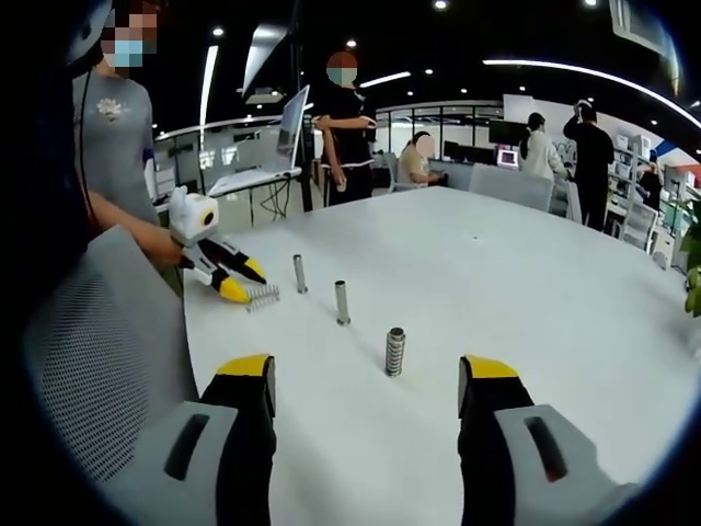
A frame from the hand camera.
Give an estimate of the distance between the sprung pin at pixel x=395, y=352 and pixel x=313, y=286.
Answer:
Close to 19.9 cm.
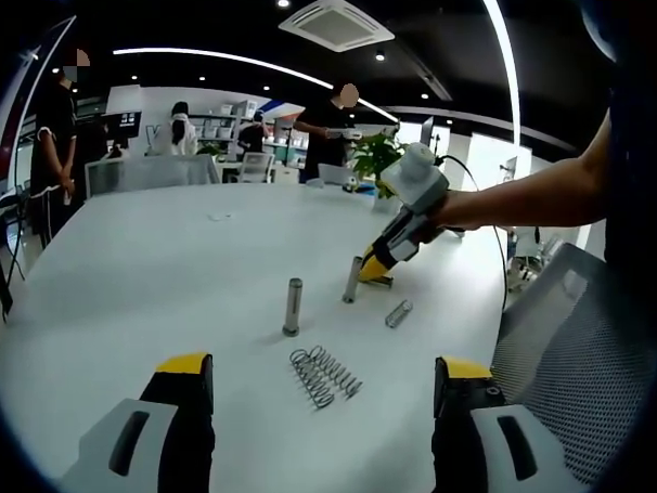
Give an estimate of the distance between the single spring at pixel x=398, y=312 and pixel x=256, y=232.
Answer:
Close to 33.2 cm.
